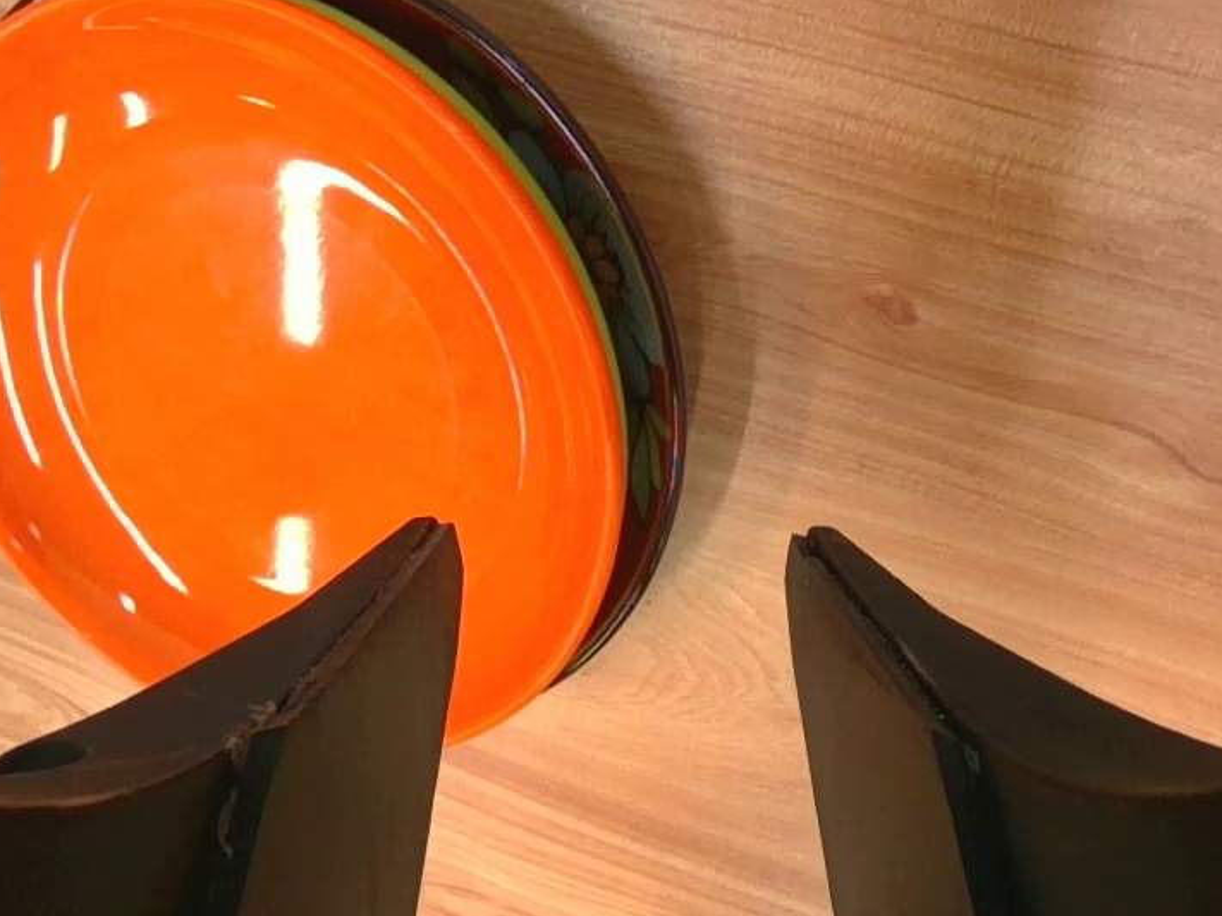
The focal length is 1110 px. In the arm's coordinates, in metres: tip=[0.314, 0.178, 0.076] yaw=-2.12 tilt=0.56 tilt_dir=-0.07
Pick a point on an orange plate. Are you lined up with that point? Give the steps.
Orange plate: pixel (255, 341)
Spot straight below the gripper: (689, 422)
Offset right in the picture ≈ -0.086 m
Offset up in the picture ≈ 0.007 m
Picture right, in the arm's axes = (cos(yaw), sin(yaw)) = (cos(-2.12), sin(-2.12)) = (-0.522, -0.853)
Picture up, in the arm's axes = (-sin(yaw), cos(yaw)) = (0.853, -0.522)
Move = offset right * picture right + offset up * picture up = -0.086 * (-0.522, -0.853) + 0.007 * (0.853, -0.522) = (0.051, 0.070) m
New position = tip + move = (0.314, 0.178) + (0.051, 0.070) = (0.365, 0.248) m
Distance to move = sqrt(0.051^2 + 0.070^2) = 0.087 m
Lined up (within 0.02 m)? 0.087 >= 0.02, so no
